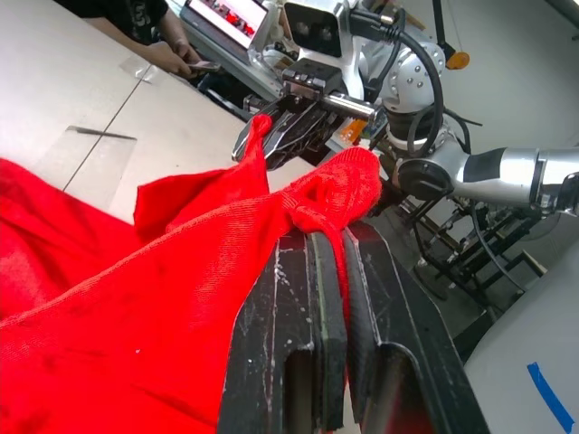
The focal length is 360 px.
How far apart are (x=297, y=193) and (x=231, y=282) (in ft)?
0.117

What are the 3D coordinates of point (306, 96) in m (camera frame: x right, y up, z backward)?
(0.012, 0.087, -0.261)

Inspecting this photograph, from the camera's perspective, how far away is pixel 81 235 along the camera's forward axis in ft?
0.930

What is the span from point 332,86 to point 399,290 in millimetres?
228

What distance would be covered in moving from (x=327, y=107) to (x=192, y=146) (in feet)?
0.953

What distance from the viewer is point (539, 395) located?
0.278 metres

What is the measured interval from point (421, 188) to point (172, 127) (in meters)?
0.351

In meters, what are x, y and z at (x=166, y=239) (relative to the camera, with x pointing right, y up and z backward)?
(-0.038, -0.007, -0.110)

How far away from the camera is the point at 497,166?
1.169 feet

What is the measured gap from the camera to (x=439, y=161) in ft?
1.223

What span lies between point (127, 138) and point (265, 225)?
1.280ft

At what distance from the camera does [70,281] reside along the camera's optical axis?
0.245 meters

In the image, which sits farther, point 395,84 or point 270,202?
point 395,84

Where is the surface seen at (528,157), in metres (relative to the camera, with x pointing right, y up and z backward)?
(0.234, 0.056, -0.346)

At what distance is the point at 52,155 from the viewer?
0.337 meters

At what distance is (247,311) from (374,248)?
0.029m

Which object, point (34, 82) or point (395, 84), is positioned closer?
point (395, 84)

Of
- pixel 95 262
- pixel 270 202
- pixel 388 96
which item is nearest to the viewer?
pixel 270 202

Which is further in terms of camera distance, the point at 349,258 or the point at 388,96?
the point at 388,96

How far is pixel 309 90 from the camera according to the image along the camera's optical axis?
257mm

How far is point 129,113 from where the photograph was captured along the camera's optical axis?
1.555ft

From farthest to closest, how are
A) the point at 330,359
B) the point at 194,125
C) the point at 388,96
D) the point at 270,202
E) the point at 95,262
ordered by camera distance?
1. the point at 194,125
2. the point at 388,96
3. the point at 95,262
4. the point at 270,202
5. the point at 330,359

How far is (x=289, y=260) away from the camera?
7.1cm
